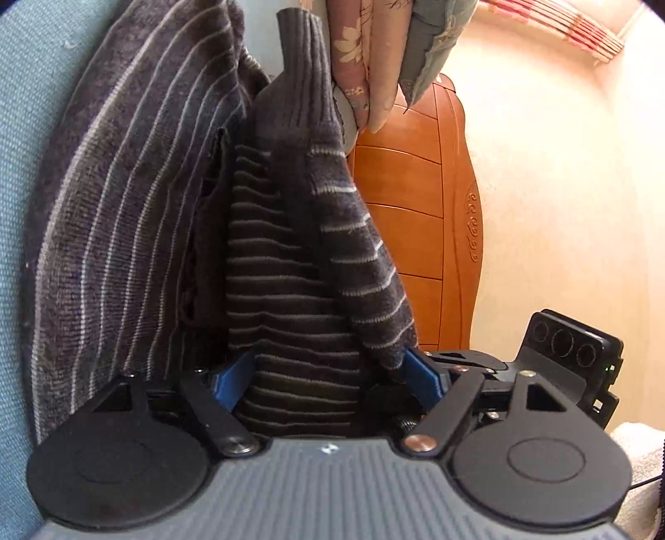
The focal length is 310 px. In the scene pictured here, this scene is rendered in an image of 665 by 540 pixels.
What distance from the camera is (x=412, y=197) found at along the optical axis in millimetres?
1184

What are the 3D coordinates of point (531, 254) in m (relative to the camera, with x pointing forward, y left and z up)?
(1.289, -0.998, 0.134)

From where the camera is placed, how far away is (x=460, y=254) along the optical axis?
1226 mm

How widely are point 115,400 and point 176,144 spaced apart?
0.293 ft

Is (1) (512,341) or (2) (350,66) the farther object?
(1) (512,341)

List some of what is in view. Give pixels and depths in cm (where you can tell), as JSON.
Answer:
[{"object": "floral quilt", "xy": [361, 62], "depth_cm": 67.2}, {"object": "orange wooden headboard", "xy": [407, 216], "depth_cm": 116.9}, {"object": "sweater", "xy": [290, 290]}]

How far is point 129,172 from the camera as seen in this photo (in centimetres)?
7.1

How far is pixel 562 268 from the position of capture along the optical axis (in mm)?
1262

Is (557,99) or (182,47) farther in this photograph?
(557,99)

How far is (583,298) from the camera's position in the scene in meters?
1.233

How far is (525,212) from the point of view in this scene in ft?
4.305

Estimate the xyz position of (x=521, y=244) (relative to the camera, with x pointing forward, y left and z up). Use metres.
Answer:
(1.298, -0.941, 0.181)

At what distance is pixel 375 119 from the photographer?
36.67 inches

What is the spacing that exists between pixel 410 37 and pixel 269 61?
60.9 centimetres

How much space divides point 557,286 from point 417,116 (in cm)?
108.5

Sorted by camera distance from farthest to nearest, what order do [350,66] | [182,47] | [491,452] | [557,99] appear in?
[557,99], [350,66], [182,47], [491,452]

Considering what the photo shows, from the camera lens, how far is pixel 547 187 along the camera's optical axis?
1.317m

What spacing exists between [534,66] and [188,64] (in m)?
2.486
